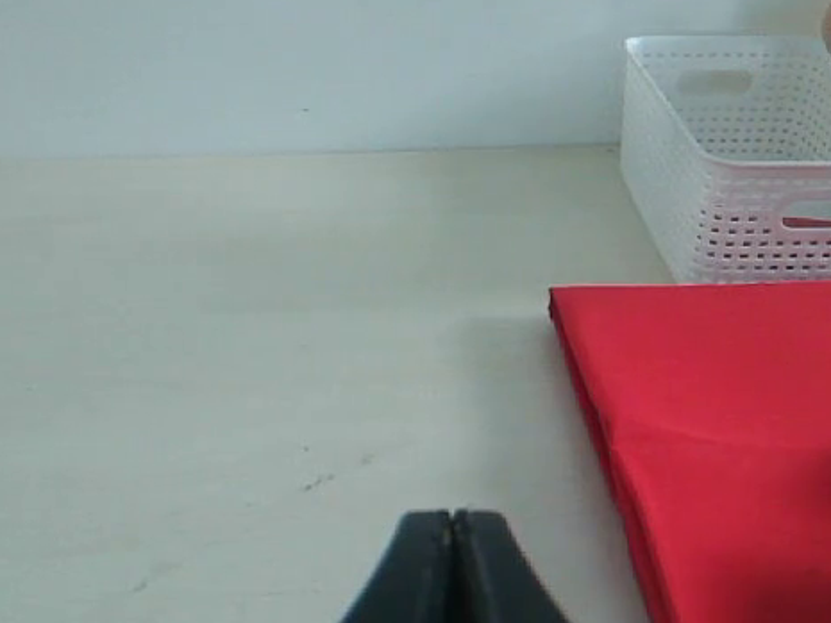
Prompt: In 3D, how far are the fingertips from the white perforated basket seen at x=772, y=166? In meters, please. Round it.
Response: Distance is 0.38 meters.

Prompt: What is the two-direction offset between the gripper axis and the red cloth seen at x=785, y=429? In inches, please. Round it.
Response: You'd move 6 inches to the right and 4 inches down.

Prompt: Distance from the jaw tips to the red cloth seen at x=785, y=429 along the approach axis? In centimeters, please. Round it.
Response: Roughly 25 centimeters.

